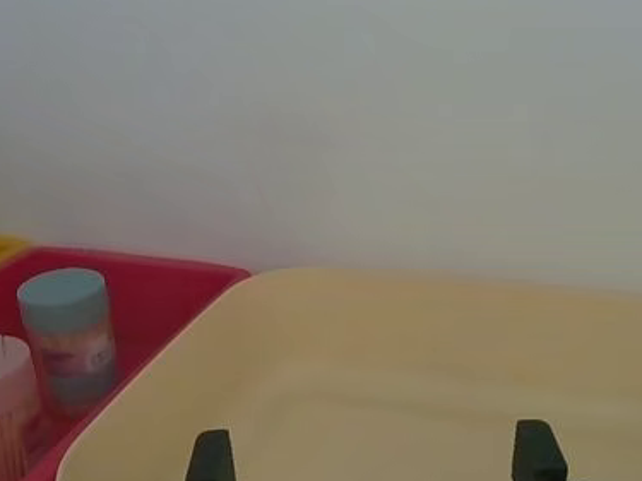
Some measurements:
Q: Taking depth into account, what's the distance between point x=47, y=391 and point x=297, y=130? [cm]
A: 22.0 cm
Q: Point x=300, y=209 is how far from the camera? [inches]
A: 17.6 in
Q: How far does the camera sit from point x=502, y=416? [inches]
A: 15.4 in
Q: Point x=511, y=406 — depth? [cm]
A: 39.8 cm
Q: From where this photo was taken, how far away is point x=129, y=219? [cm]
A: 49.0 cm
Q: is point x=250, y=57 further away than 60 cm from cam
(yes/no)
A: no
